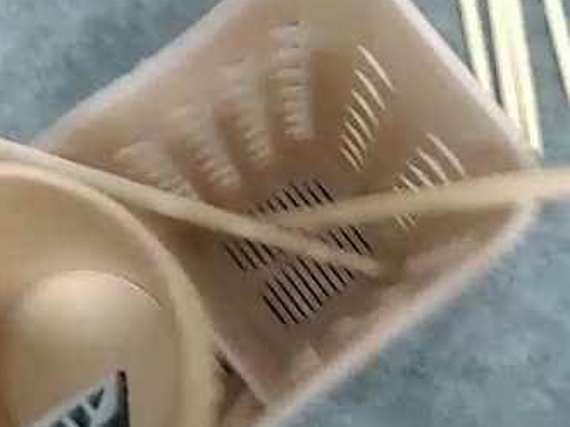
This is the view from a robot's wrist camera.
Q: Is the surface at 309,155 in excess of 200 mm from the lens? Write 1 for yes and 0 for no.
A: 1
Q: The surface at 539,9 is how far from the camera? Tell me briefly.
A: The camera is 310 mm from the surface at 539,9.
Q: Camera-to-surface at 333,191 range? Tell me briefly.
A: Around 304 mm.
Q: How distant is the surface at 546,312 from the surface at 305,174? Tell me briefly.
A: It's about 101 mm.
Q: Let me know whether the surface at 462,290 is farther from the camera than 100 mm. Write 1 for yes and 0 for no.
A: 1
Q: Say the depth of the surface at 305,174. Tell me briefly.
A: I'd estimate 304 mm.
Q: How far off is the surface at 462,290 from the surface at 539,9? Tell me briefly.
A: 109 mm or so.
